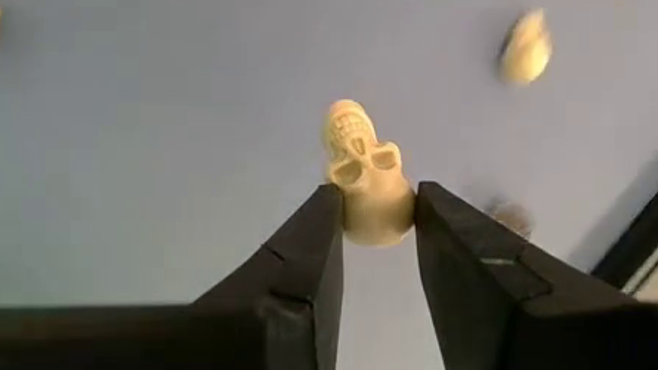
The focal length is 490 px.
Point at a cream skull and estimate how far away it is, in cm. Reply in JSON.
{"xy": [364, 167], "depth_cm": 10.6}
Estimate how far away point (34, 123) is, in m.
0.134
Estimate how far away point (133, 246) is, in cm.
15.7
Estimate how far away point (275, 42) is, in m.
0.155
